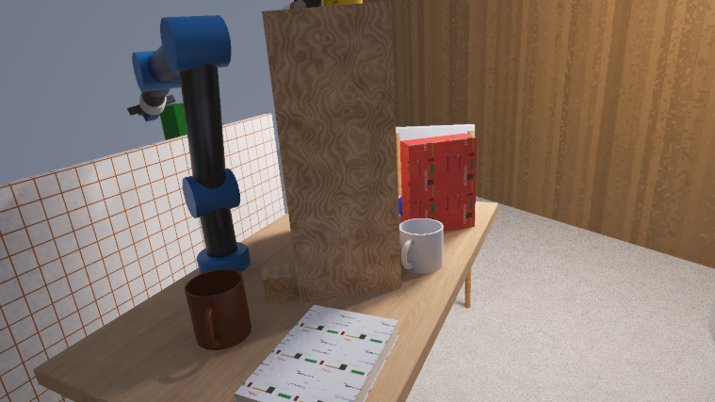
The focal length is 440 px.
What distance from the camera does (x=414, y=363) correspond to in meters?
0.575

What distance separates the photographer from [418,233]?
860mm

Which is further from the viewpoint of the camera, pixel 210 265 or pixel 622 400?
pixel 622 400

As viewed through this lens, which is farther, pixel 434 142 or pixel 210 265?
pixel 434 142

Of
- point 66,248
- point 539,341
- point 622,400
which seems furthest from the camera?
point 539,341

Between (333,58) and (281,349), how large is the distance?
0.405 meters

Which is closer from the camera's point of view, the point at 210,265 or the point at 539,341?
the point at 210,265

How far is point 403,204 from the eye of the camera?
989 millimetres

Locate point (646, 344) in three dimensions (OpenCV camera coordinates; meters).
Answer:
(1.215, 0.604, 1.902)

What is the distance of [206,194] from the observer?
30.93 inches

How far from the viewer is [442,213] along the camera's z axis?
96.3cm

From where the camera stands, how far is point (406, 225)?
84.6cm

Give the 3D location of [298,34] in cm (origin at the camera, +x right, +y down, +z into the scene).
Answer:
(-8.1, -22.7, 60.4)

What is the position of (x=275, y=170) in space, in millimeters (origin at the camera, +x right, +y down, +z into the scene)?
(-259, -95, 1383)

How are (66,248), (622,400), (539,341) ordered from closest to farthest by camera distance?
(66,248), (622,400), (539,341)

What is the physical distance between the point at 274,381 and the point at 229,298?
146 mm

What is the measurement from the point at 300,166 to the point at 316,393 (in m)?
0.320

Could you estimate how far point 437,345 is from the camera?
196.2cm

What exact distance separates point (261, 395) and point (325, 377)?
0.077m

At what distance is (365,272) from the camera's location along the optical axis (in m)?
0.736

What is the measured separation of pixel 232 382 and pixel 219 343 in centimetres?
7.9

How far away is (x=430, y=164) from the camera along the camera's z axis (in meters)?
0.922

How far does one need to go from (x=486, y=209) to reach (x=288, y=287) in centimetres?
57.0
